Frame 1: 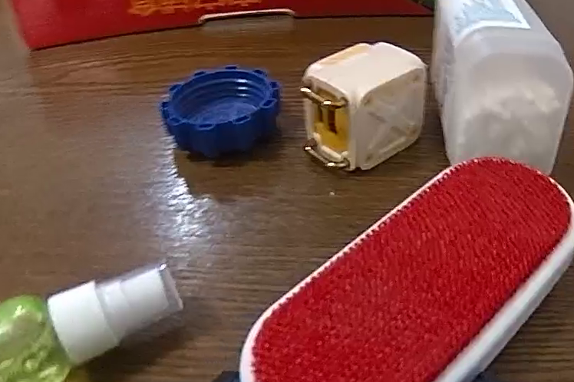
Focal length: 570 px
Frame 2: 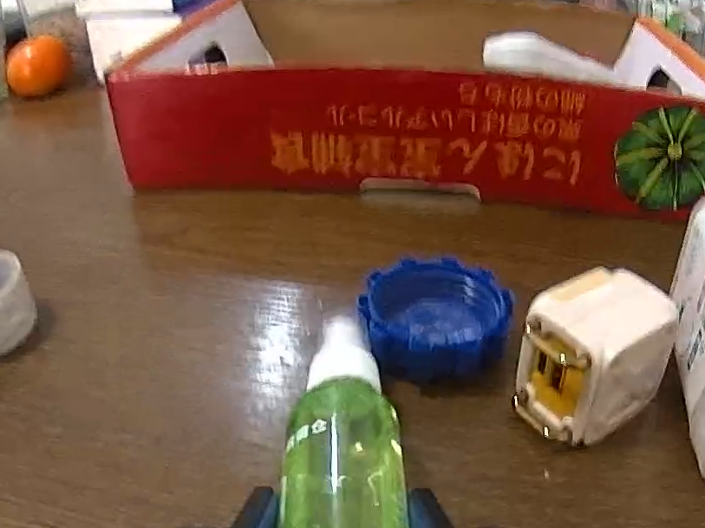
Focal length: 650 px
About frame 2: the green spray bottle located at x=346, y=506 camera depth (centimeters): 12.7
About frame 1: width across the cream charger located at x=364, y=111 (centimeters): 5.2
